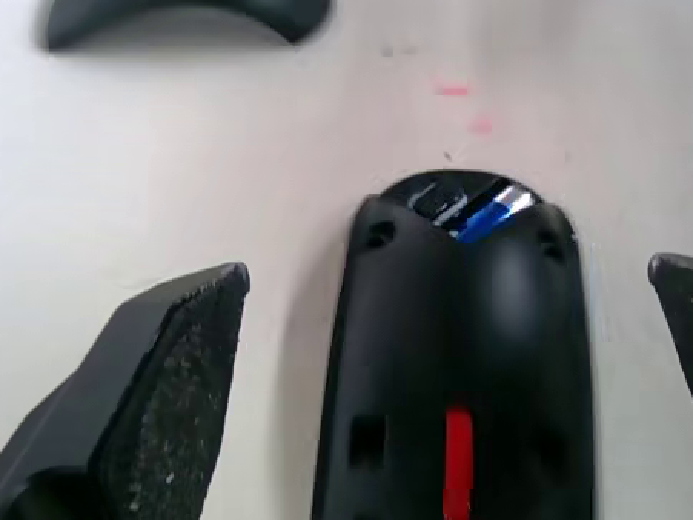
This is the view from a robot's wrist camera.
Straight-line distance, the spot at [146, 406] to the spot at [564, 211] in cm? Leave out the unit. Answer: 13.9
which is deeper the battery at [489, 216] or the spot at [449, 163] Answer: spot at [449, 163]
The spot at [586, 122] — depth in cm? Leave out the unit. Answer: 19.0
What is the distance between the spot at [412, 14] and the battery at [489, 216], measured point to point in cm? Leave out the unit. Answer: 11.6
